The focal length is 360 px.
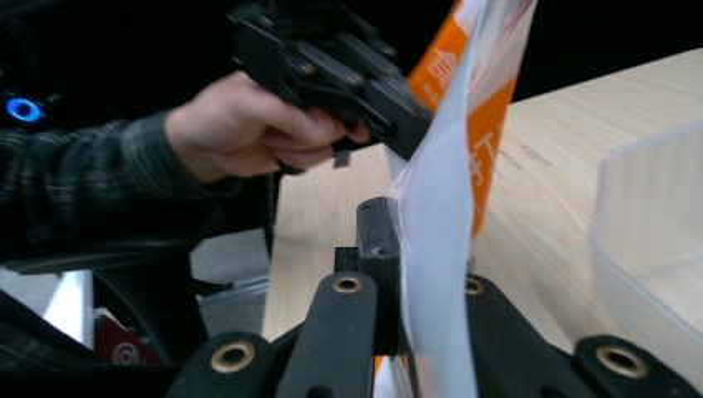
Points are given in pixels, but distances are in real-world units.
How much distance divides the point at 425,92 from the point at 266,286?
1226mm

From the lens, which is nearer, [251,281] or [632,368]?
[632,368]

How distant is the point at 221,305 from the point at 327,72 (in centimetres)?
125.9

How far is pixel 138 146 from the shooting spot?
286mm

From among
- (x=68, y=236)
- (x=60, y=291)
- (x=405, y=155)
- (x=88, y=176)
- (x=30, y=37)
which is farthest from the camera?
(x=60, y=291)

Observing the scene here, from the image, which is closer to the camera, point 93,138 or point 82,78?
point 93,138

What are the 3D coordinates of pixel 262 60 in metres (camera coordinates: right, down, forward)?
(-0.046, -0.072, 0.186)

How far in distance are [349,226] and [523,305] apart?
17.7 centimetres

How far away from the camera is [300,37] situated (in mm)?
187

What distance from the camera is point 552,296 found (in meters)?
0.235

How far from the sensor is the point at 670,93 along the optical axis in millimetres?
407

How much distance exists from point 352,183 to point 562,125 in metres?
0.251

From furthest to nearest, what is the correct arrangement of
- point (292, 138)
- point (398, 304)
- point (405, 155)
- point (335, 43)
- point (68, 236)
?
point (68, 236), point (292, 138), point (335, 43), point (405, 155), point (398, 304)

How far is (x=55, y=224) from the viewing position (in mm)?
331

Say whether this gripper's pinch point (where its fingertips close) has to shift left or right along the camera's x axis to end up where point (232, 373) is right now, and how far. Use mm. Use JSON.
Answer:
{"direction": "left", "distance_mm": 26}

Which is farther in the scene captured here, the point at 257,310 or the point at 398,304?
the point at 257,310

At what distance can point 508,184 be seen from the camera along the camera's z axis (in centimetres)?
34.7

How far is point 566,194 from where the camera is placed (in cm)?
31.2

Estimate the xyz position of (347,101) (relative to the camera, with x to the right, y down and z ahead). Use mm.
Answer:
(-2, -44, 165)

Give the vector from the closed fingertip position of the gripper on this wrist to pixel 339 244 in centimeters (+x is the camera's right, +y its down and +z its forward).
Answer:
(-2.0, 3.7, 23.0)

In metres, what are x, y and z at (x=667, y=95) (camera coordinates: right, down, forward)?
(0.357, -0.117, 0.404)

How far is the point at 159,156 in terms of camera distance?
283 millimetres

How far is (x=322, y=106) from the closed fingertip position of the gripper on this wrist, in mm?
99

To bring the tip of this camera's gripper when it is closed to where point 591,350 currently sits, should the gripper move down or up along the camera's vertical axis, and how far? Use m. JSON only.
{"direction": "down", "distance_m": 0.017}

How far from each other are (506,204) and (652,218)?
0.385ft

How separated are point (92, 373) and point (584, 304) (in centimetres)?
36.7

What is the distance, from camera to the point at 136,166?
29.3cm
